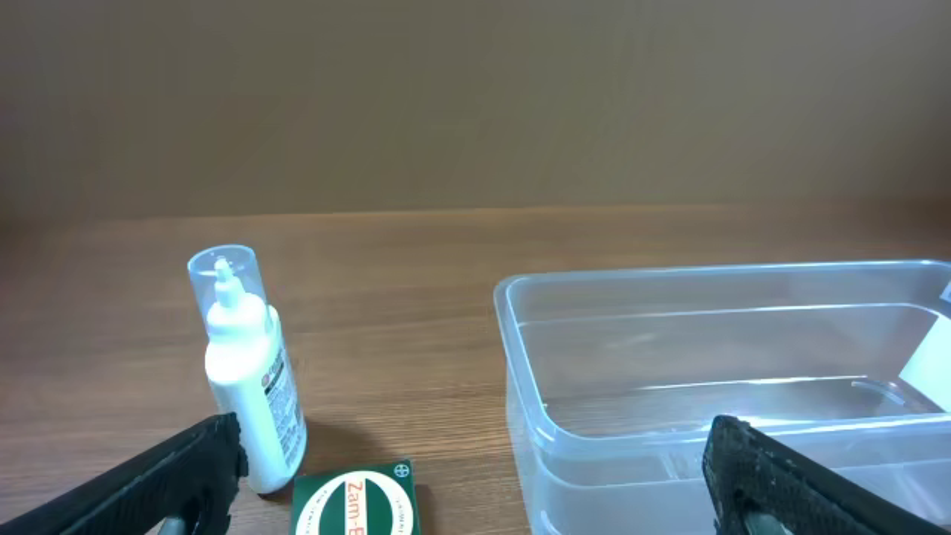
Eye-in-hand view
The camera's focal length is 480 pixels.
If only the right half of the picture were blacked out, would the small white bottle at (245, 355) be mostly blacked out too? No
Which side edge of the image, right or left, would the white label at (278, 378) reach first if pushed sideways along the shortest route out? Left
